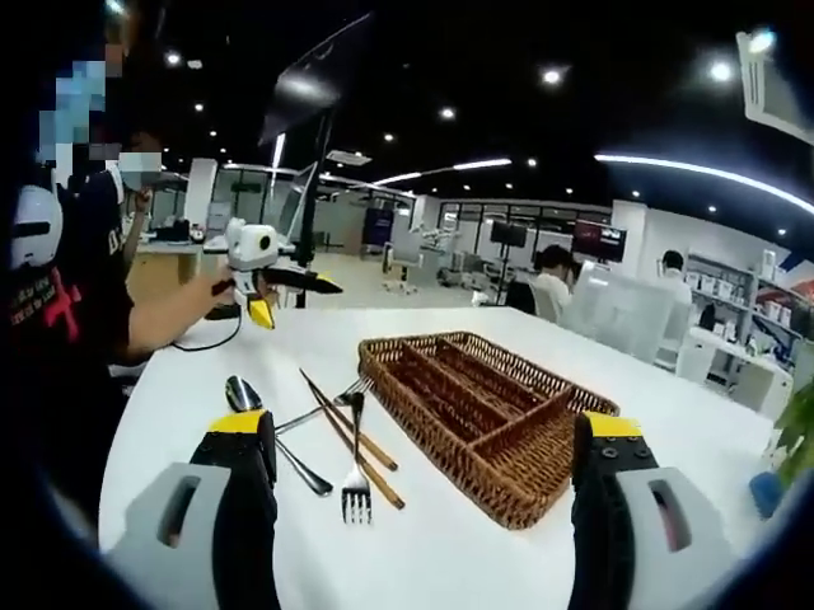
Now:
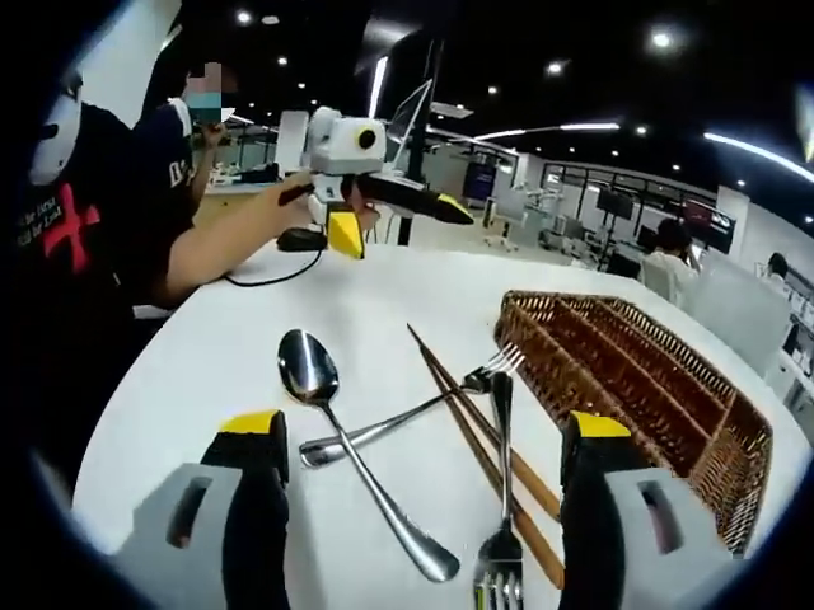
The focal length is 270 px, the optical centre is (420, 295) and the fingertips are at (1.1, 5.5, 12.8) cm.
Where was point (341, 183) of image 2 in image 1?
[251, 277]
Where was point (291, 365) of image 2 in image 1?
[234, 395]
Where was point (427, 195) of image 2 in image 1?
[309, 276]
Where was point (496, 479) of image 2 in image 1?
[351, 446]
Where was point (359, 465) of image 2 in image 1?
[277, 443]
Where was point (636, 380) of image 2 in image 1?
[455, 390]
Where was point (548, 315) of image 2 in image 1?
[398, 353]
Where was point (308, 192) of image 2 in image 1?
[231, 286]
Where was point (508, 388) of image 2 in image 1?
[361, 401]
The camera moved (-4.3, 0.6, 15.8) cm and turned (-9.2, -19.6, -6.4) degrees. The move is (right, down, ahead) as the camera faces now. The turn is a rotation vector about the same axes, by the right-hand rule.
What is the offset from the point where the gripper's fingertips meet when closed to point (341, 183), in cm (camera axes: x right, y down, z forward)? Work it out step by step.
Match in image 1: (251, 277)
Lens distortion: too large to triangulate
Estimated depth ≈ 26.0 cm
Right of the camera ≈ -8.4 cm
Down from the camera ≈ -11.8 cm
Offset = (right, down, depth) - fingertips = (-8.4, -11.8, 26.0) - (1.1, 5.5, 12.8) = (-9.5, -17.3, 13.2) cm
Between the fingers? no
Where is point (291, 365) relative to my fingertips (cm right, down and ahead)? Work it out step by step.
Match in image 1: (234, 395)
Lens distortion: too large to triangulate
Estimated depth ≈ 17.4 cm
Right of the camera ≈ -9.3 cm
Down from the camera ≈ 5.1 cm
Offset = (right, down, depth) - fingertips = (-9.3, 5.1, 17.4) - (1.1, 5.5, 12.8) = (-10.4, -0.4, 4.6) cm
Between the fingers? no
